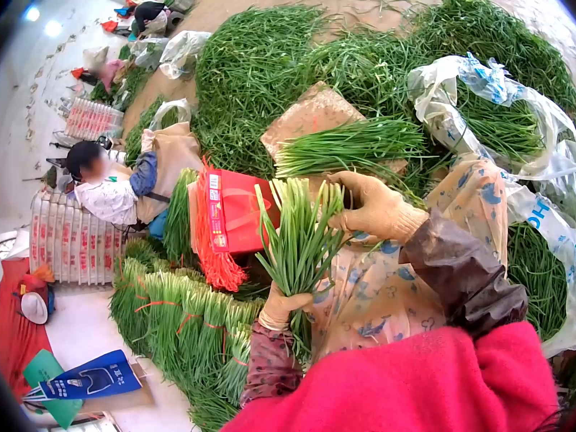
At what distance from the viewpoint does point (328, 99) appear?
25.94 inches

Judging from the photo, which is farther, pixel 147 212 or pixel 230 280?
pixel 147 212

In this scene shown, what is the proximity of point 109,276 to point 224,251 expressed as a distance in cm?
164.1

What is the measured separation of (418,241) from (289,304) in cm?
23.2

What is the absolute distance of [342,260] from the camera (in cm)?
52.6

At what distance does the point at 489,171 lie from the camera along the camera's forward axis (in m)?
0.289

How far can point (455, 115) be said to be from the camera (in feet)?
1.562

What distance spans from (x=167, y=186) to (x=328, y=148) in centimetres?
91.1

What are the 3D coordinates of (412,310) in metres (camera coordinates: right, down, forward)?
(0.188, 0.145, 0.274)

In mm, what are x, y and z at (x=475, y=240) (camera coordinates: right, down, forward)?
(257, 33, 220)

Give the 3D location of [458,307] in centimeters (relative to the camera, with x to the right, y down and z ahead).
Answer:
(22.9, 12.5, 21.3)

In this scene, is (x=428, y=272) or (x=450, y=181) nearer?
(x=428, y=272)

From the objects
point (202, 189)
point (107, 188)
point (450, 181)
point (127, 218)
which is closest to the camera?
point (450, 181)

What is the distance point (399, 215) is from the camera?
0.804ft

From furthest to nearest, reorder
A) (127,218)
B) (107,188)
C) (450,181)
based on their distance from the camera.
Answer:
(127,218) → (107,188) → (450,181)

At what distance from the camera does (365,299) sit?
15.77 inches

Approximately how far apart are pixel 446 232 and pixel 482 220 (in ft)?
0.571

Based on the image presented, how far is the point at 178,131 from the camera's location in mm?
1214

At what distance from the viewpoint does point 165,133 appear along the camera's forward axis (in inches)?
46.24

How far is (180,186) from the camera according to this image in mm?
890

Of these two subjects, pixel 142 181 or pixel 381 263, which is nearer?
pixel 381 263

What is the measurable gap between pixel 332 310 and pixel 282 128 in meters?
0.613

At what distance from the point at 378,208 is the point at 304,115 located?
0.559m
